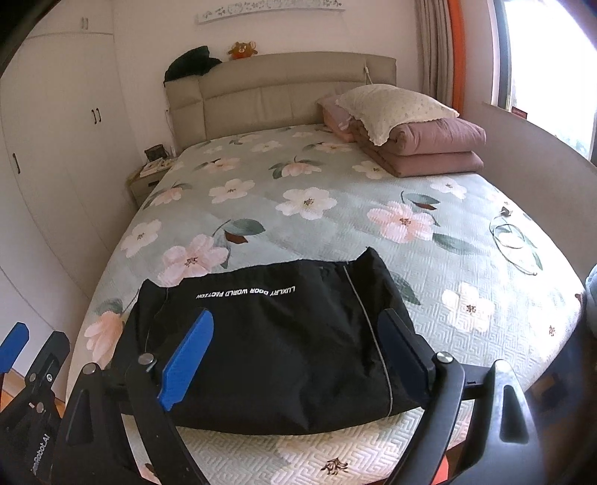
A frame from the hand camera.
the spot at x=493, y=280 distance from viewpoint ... 0.442 m.
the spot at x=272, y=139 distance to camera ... 1.372 m.
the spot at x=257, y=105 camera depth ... 1.476 m.
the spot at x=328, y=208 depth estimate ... 0.726 m.
